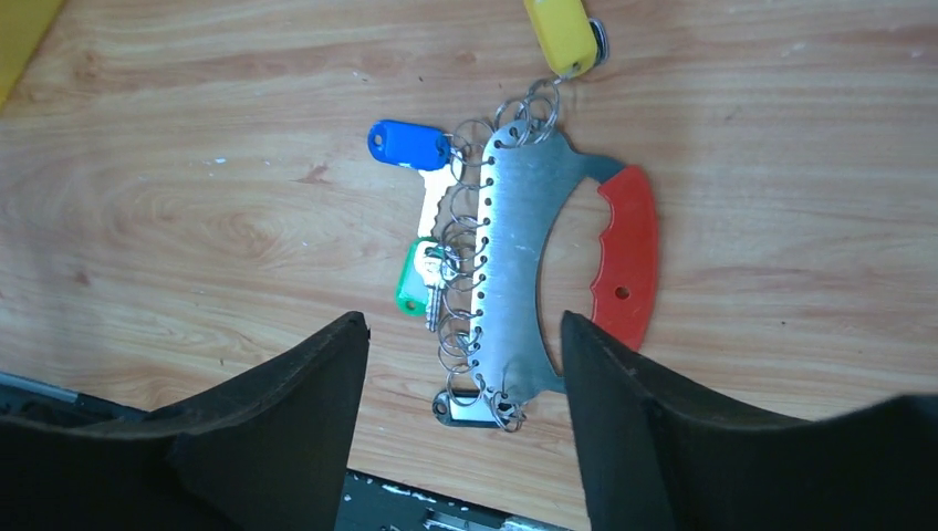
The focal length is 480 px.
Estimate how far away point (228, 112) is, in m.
0.290
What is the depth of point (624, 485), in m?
0.087
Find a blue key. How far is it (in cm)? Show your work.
Position in the image: (405, 144)
Edge pixels: (405, 166), (413, 124)
Apparent size = sqrt((413 - 405)^2 + (166 - 124)^2) = 43 px
True size: about 2.1 cm
Depth = focal length * true size / apparent size = 480 * 2.1 / 43 = 23.4 cm
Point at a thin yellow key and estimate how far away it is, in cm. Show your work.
Position in the image: (564, 43)
Edge pixels: (539, 42), (588, 23)
Apparent size = sqrt((588 - 539)^2 + (42 - 23)^2) = 53 px
True size: about 2.2 cm
Depth = focal length * true size / apparent size = 480 * 2.2 / 53 = 19.9 cm
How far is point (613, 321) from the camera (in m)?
0.230
